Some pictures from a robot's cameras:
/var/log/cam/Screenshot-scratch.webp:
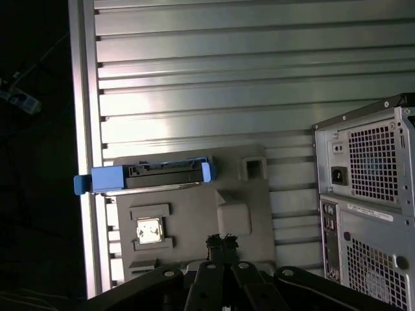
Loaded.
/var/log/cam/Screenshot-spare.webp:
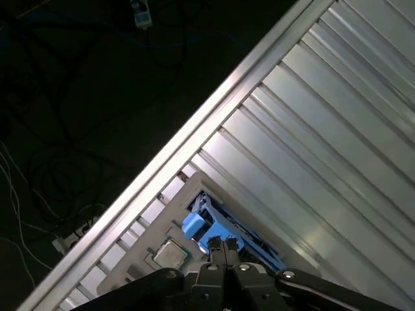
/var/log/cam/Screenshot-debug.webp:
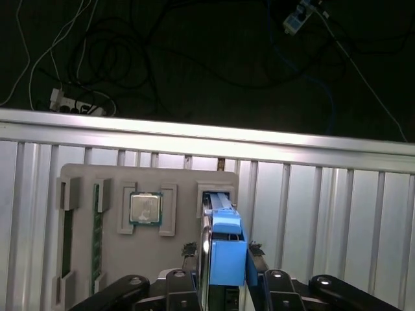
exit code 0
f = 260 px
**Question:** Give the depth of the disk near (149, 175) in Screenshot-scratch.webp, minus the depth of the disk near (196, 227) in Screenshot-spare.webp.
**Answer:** 0.043 meters

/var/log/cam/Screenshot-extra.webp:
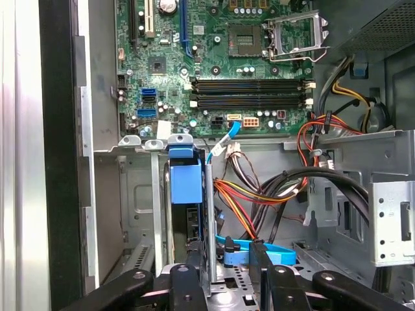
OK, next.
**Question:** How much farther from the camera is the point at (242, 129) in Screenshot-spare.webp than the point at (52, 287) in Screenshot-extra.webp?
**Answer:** 0.184 meters

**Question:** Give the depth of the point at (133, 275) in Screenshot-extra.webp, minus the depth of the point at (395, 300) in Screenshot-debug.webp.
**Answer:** -0.211 meters

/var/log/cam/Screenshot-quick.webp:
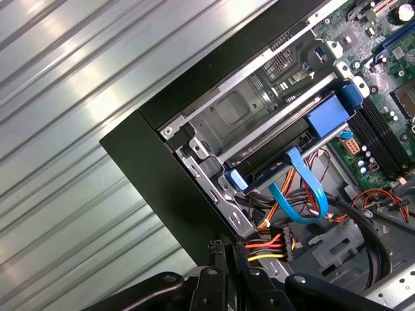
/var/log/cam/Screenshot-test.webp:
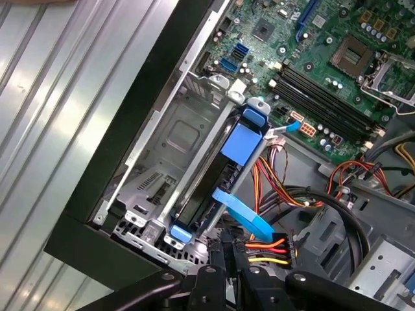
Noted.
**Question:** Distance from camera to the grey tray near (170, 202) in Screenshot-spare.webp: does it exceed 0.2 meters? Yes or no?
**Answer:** Yes

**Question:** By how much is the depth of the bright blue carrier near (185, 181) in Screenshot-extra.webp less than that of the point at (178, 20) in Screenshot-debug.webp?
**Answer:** 0.936 meters

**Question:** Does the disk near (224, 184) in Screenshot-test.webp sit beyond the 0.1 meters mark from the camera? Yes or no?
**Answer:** Yes

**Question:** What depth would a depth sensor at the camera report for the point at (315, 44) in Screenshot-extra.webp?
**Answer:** 0.312 meters

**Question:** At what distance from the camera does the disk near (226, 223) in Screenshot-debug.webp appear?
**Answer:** 0.154 meters

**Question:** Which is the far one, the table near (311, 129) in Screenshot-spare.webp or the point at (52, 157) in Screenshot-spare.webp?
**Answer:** The point at (52, 157) in Screenshot-spare.webp

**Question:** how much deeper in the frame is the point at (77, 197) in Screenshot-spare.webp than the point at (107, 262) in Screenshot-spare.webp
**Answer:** 0.816 meters

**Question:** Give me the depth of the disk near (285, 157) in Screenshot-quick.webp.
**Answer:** 0.195 meters

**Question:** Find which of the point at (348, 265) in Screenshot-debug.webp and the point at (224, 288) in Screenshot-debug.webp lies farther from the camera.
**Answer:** The point at (348, 265) in Screenshot-debug.webp

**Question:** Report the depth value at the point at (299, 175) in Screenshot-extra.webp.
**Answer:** 0.281 meters

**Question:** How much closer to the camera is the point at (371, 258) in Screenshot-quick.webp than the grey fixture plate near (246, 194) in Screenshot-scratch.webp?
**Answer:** 0.116 meters

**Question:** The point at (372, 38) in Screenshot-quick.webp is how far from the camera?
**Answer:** 0.334 meters

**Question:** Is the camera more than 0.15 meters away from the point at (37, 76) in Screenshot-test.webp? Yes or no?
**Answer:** Yes

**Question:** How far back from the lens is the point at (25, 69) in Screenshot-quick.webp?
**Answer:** 0.350 meters

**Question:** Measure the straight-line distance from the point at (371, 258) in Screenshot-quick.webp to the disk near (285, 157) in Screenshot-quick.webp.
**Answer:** 0.156 meters

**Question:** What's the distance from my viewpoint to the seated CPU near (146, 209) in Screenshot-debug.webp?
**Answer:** 0.288 meters

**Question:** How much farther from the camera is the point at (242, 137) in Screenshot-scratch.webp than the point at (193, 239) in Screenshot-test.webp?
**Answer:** 0.162 meters

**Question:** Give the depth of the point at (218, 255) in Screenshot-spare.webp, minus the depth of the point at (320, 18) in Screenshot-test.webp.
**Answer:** -0.183 meters

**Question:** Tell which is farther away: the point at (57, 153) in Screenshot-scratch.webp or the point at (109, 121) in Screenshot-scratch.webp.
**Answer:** The point at (57, 153) in Screenshot-scratch.webp

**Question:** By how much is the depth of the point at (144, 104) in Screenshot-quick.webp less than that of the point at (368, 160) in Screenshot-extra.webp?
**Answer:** 0.058 meters

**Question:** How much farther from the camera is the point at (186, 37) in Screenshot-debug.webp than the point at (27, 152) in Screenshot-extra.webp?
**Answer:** 0.791 meters

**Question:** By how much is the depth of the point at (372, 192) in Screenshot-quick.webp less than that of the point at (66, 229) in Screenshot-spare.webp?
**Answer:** 0.805 meters

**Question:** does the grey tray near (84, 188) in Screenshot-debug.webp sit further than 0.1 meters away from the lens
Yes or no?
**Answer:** Yes

